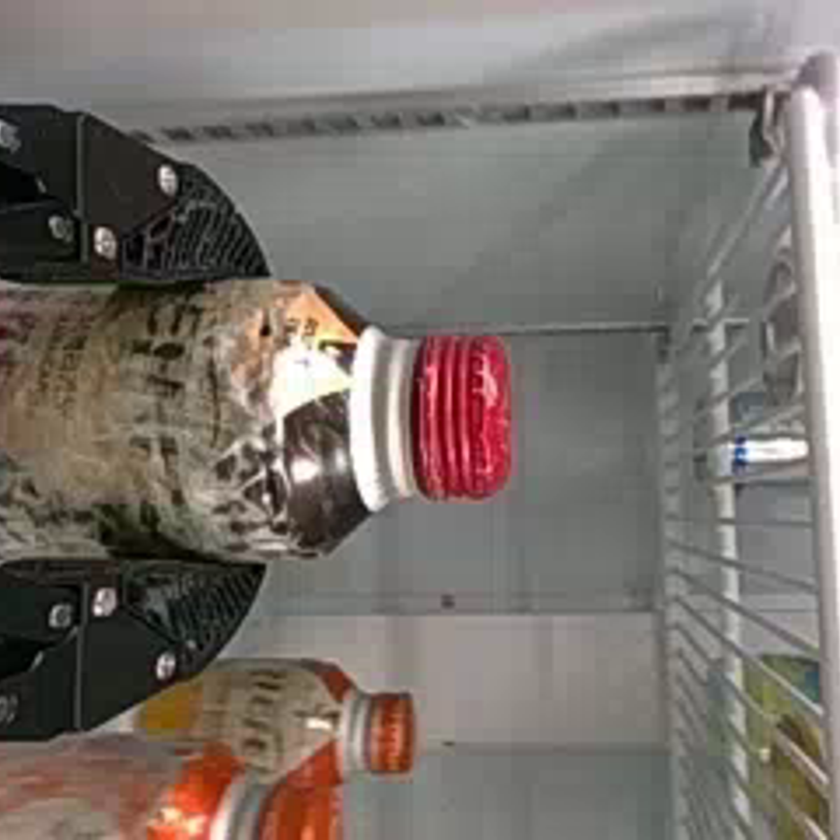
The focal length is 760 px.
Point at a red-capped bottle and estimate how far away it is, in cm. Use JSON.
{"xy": [201, 421], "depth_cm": 14.0}
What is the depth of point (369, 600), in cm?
53.0
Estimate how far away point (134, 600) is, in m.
0.14
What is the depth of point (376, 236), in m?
0.35
